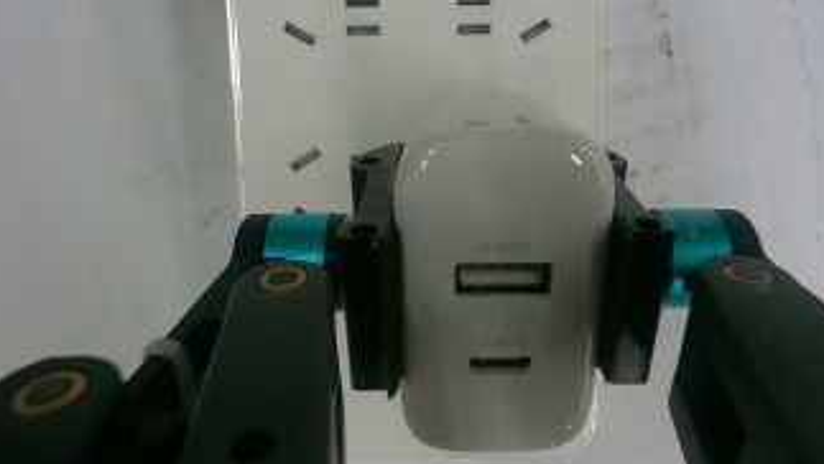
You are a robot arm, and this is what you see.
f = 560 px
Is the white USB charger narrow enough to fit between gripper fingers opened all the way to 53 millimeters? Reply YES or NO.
YES
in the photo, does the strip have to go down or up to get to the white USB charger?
down
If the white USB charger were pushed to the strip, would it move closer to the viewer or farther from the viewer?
farther
